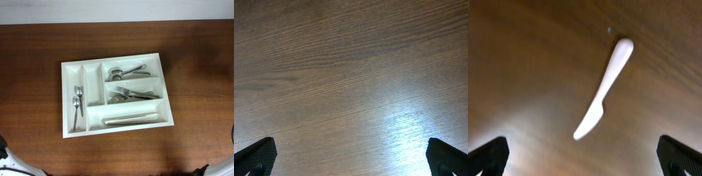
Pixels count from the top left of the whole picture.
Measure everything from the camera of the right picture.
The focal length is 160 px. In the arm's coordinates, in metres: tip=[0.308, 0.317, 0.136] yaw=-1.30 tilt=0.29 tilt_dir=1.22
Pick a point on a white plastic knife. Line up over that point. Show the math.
White plastic knife: at (604, 88)
Where the gripper would land: (606, 84)
Error right in the picture ~ -0.004 m
Error up in the picture ~ -0.006 m
Picture right, in the arm's axes = (cos(yaw), sin(yaw)) = (cos(-1.30), sin(-1.30)) = (0.267, -0.964)
Picture up, in the arm's axes = (-sin(yaw), cos(yaw)) = (0.964, 0.267)
Move = error right * picture right + error up * picture up = -0.004 * (0.267, -0.964) + (-0.006) * (0.964, 0.267) = (-0.007, 0.002) m
Target = tip + move = (0.308, 0.317) + (-0.007, 0.002) = (0.301, 0.319) m
Length of the move = sqrt((-0.007)**2 + 0.002**2) = 0.007 m
Lined up already (within 0.02 m)? 0.007 < 0.02, so yes
